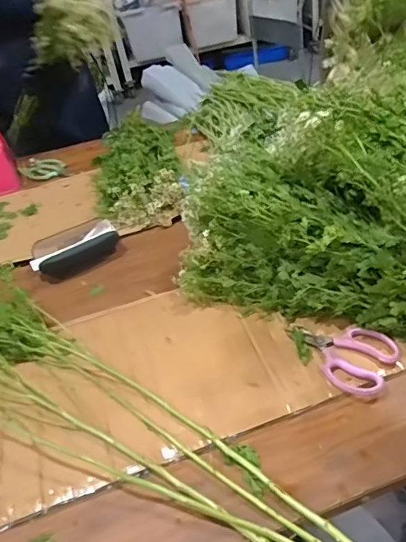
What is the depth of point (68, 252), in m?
0.88
